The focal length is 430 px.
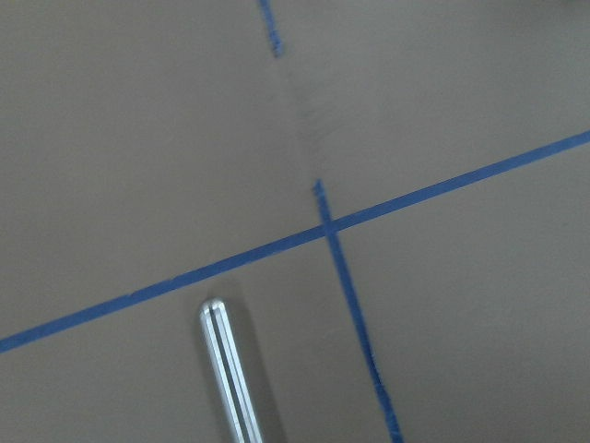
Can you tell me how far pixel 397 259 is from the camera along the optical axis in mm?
364

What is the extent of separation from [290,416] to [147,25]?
33.8 centimetres

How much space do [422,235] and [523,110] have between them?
0.474ft

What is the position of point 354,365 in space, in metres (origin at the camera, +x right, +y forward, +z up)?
(0.049, 0.359, -0.119)

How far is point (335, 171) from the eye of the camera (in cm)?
35.9

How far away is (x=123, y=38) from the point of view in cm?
34.1

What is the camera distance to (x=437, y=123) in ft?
1.212

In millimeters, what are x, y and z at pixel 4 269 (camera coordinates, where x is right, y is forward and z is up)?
(-225, 330, -35)

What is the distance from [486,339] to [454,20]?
10.94 inches

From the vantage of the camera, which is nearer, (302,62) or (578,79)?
(302,62)

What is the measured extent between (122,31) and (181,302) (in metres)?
0.221

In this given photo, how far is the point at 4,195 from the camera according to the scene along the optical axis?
33.1 cm

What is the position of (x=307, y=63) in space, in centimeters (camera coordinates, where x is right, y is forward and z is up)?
(1.0, 35.7, 13.4)

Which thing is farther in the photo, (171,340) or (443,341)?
(443,341)

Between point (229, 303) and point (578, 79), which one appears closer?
point (229, 303)

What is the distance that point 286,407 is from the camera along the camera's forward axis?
0.353 m

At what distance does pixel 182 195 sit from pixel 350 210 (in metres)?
0.138

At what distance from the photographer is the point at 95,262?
0.338m

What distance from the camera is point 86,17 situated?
0.338 meters

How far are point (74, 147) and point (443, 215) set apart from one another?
30.8cm

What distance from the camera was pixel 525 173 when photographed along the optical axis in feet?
1.241
